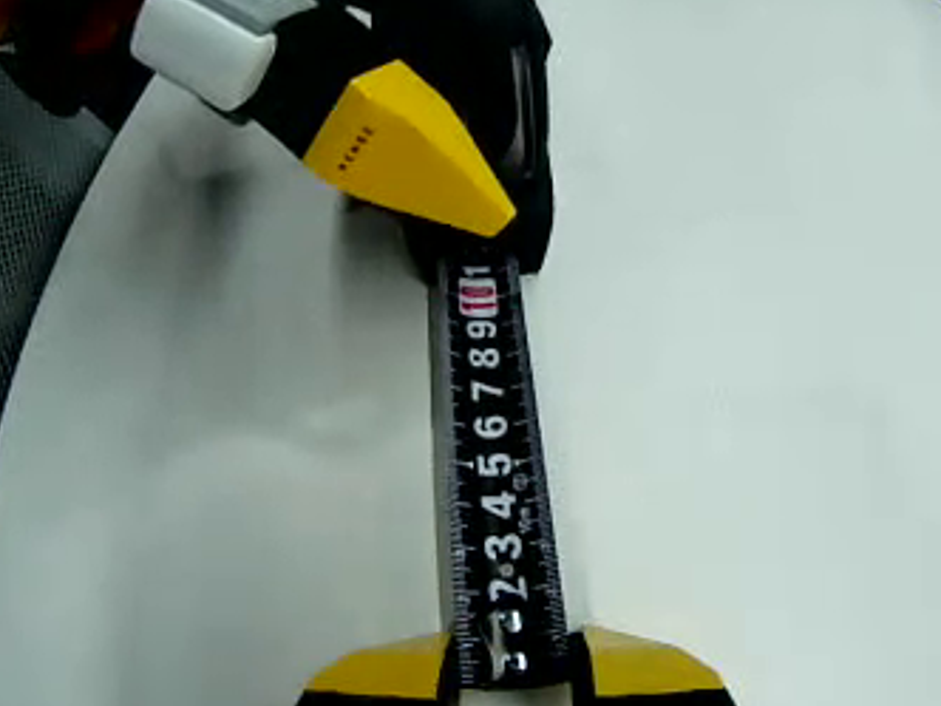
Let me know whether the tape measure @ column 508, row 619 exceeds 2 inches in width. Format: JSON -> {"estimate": false}
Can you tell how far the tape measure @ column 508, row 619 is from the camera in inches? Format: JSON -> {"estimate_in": 4.5}
